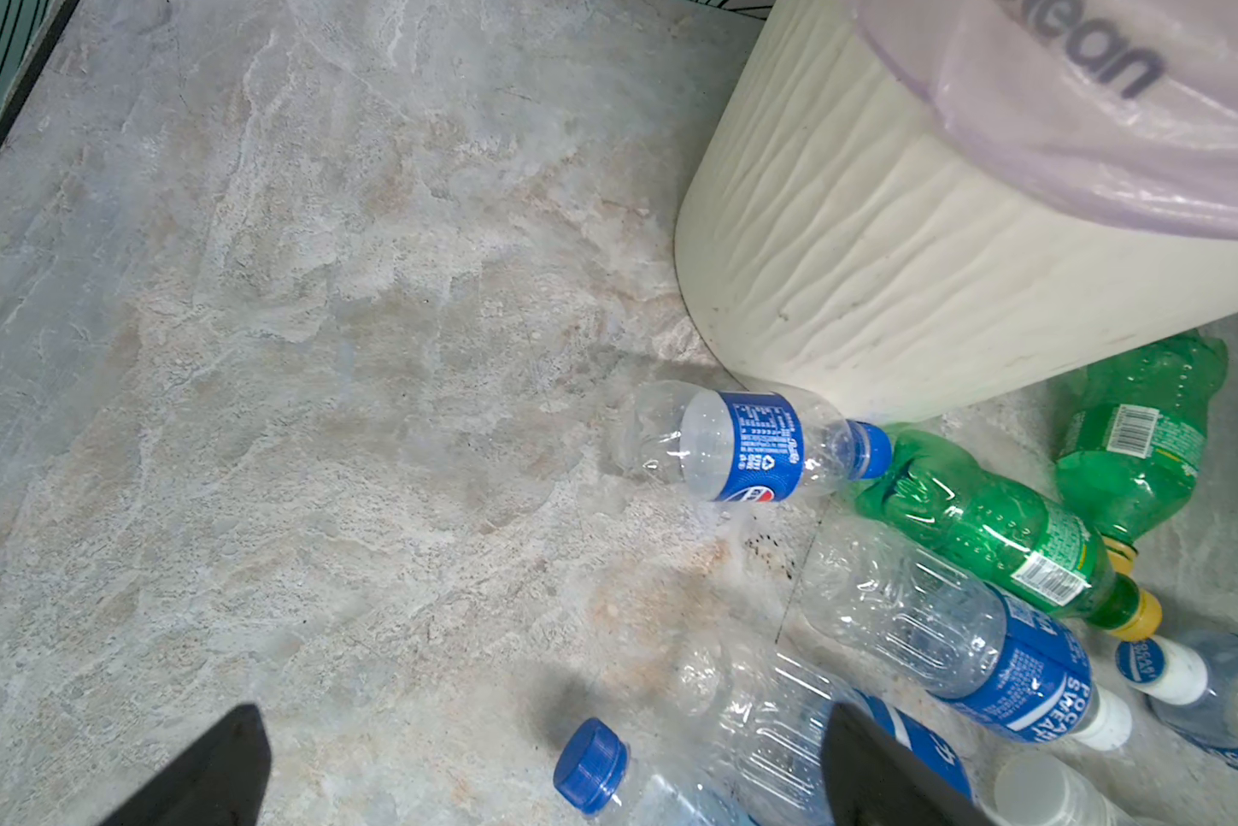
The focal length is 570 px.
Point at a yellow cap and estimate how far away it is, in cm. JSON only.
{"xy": [1147, 619], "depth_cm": 31.0}
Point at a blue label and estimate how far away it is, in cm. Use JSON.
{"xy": [765, 473], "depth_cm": 29.4}
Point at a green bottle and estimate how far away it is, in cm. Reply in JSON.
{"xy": [981, 519], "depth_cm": 30.4}
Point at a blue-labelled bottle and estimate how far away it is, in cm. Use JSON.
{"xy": [1220, 715], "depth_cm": 30.0}
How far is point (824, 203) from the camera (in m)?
0.244
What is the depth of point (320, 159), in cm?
36.7
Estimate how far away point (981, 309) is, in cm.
22.7
